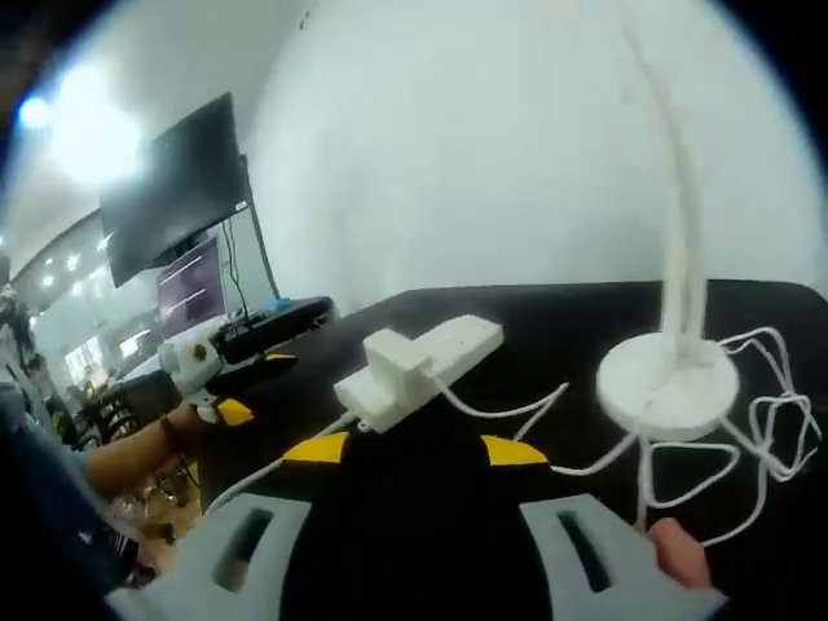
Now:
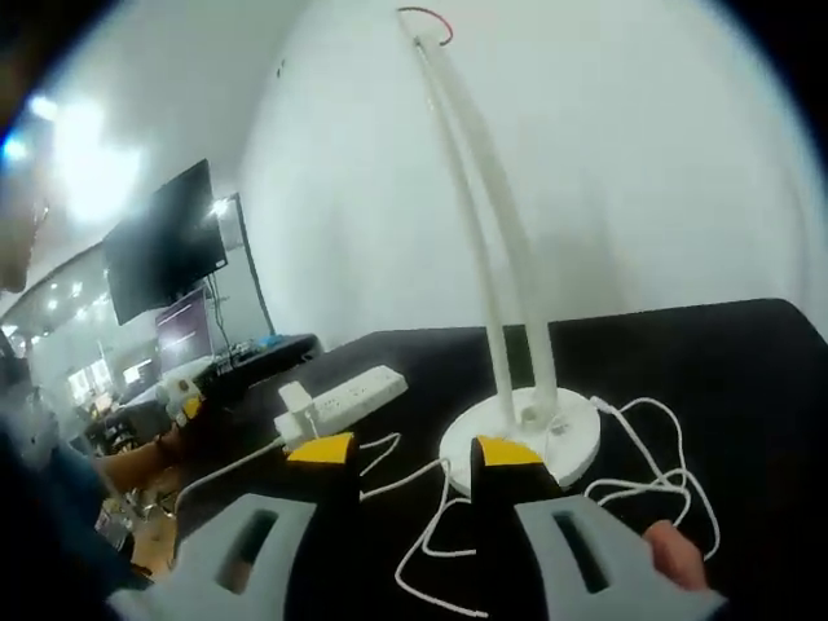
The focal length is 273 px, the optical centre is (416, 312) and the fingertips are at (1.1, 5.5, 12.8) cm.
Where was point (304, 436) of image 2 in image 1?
[402, 403]
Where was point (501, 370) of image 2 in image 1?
[675, 308]
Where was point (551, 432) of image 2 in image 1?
[704, 367]
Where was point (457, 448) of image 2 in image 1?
[628, 390]
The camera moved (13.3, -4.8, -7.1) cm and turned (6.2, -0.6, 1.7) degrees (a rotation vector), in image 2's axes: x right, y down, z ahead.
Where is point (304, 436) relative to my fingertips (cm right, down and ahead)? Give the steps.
Same point in image 1: (402, 403)
Lens distortion: too large to triangulate
Estimated depth ≈ 30.1 cm
Right of the camera ≈ -14.2 cm
Down from the camera ≈ 15.7 cm
From the fingertips = (right, down, depth) − fingertips = (-14.2, 15.7, 30.1) − (1.1, 5.5, 12.8) = (-15.3, 10.2, 17.3) cm
Between the fingers? no
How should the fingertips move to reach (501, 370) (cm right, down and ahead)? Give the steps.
Same point in image 1: (675, 308)
Lens distortion: too large to triangulate
Estimated depth ≈ 20.4 cm
Right of the camera ≈ 6.7 cm
Down from the camera ≈ 4.5 cm
From the fingertips = (right, down, depth) − fingertips = (6.7, 4.5, 20.4) − (1.1, 5.5, 12.8) = (5.6, -1.0, 7.6) cm
Between the fingers? no
